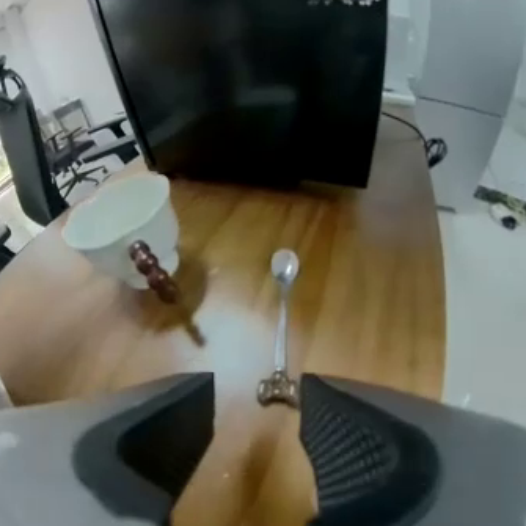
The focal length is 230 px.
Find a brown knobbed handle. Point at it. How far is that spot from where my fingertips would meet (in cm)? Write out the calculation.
Where the fingertips would meet: pixel (237, 374), depth ≈ 10.7 cm
Brown knobbed handle: pixel (146, 261), depth ≈ 15.5 cm
Forward = object depth − fingertip depth = 15.5 − 10.7 = 4.8 cm
Right of the fingertips ≈ -6.6 cm
Down from the fingertips ≈ -5.4 cm
Distance = √(forward² + right² + down²) = √(4.8² + (-6.6)² + (-5.4)²) = 9.8 cm
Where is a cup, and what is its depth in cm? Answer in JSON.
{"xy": [126, 222], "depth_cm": 23.1}
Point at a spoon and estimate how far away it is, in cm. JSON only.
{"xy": [278, 387], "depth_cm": 15.2}
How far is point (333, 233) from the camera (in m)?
0.25
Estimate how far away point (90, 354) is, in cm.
18.9
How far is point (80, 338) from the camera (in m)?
0.20
